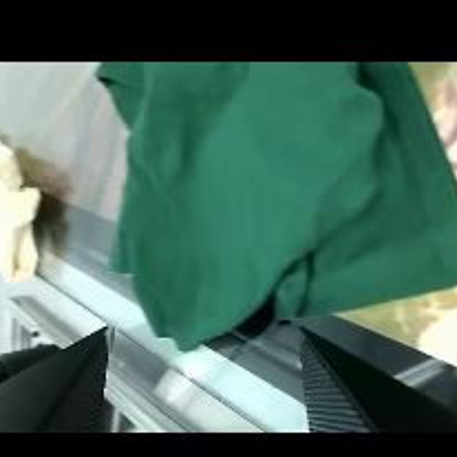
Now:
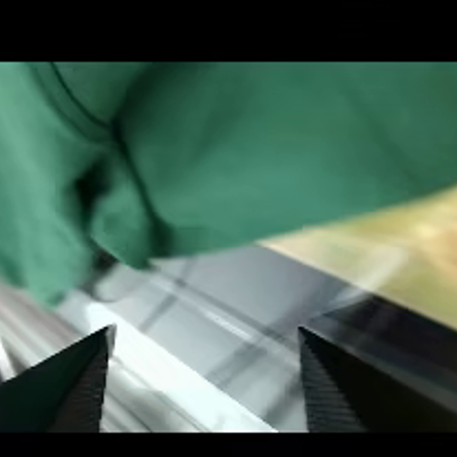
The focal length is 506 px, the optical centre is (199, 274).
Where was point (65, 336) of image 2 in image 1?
[161, 389]
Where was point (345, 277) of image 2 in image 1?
[403, 343]
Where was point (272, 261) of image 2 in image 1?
[359, 334]
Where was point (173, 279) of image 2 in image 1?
[280, 345]
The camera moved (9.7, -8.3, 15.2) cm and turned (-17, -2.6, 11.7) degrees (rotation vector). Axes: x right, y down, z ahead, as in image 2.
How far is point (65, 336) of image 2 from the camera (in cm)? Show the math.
Same point in image 1: (161, 389)
Lens distortion: small
Corrected for the turn = (161, 389) rotated by (17, 2.6, -11.7) degrees = (193, 241)
Shift in x = 193 - 65 = 128 px
Pixels from centre = 193 - 199 = -6 px
Depth = (focal length * move right - pixels from centre * move ahead) / shift = (506 * 9.7 - (-6) * 15.2) / 128 = (4908.2 - (-91.2)) / 128 = 4999.4 / 128 = 39.1 cm
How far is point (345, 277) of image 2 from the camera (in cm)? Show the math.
Same point in image 1: (403, 343)
Lens distortion: small
Corrected for the turn = (403, 343) rotated by (17, 2.6, -11.7) degrees = (428, 145)
Shift in y = 145 - 277 = -132 px
Pixels from centre = 145 - 274 = -129 px
Depth = (focal length * move down - pixels from centre * move ahead) / shift = (506 * (-8.3) - (-129) * 15.2) / (-132) = (-4199.8 - (-1960.8)) / (-132) = -2239 / (-132) = 17.0 cm
